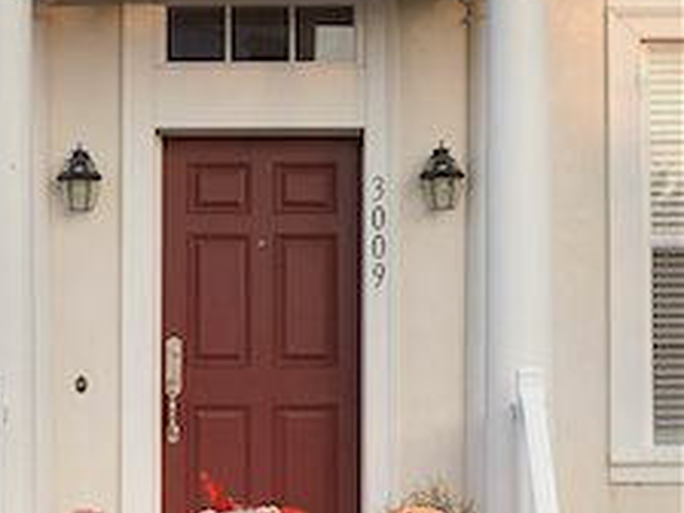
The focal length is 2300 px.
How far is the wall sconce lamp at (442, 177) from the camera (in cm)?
1090.6
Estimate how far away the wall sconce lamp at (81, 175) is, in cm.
1095.3
